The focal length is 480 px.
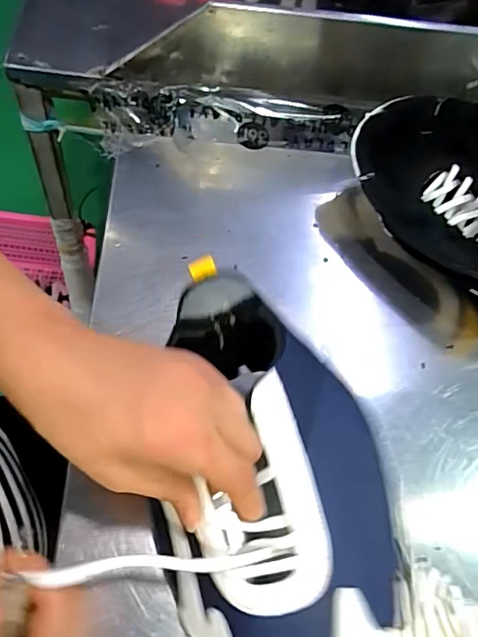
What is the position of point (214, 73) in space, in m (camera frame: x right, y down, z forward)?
(-0.027, -0.257, 0.501)

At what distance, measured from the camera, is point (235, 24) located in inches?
17.35

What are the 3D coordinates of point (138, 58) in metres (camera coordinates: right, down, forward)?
(-0.102, -0.261, 0.476)

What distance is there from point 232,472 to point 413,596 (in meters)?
0.171

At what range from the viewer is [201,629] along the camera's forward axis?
27.3 cm

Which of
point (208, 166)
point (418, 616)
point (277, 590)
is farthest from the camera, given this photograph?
point (208, 166)

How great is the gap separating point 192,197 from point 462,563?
1.209 ft

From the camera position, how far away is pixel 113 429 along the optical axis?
0.212 m

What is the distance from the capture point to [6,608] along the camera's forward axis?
0.729 ft

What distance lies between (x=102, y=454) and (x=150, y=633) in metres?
0.162

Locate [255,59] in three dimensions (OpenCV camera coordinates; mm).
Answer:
(15, -260, 484)

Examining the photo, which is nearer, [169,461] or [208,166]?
[169,461]

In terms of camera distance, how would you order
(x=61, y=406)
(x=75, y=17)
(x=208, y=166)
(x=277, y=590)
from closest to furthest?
(x=61, y=406) → (x=277, y=590) → (x=208, y=166) → (x=75, y=17)

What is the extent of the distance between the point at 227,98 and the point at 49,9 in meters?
0.245

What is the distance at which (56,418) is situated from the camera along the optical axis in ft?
0.700

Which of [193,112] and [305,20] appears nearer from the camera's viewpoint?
[305,20]

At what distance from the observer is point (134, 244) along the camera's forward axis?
0.427 m

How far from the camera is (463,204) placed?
1.525 feet

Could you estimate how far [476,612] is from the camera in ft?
1.025

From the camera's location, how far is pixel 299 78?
612 millimetres

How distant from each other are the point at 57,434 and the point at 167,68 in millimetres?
414

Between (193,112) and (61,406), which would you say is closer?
(61,406)

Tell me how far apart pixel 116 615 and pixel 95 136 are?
0.513 metres
